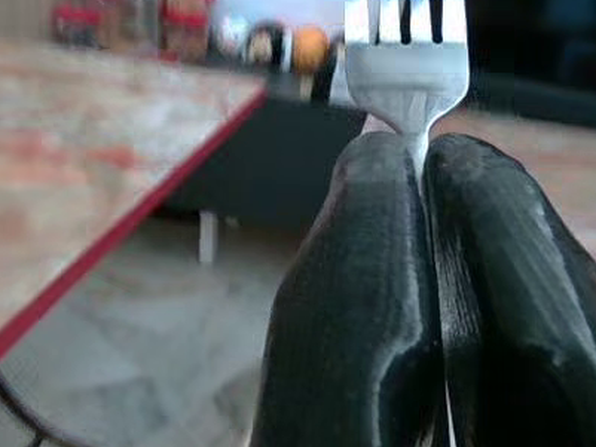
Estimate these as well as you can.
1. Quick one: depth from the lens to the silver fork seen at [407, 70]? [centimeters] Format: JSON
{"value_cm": 10.9}
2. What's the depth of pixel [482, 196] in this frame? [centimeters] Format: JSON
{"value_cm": 7.2}
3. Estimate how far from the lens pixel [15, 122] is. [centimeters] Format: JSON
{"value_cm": 64.6}
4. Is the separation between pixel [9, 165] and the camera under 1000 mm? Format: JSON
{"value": true}
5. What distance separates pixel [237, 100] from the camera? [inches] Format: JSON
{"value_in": 33.3}
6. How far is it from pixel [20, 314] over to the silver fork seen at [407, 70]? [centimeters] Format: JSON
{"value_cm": 32.6}
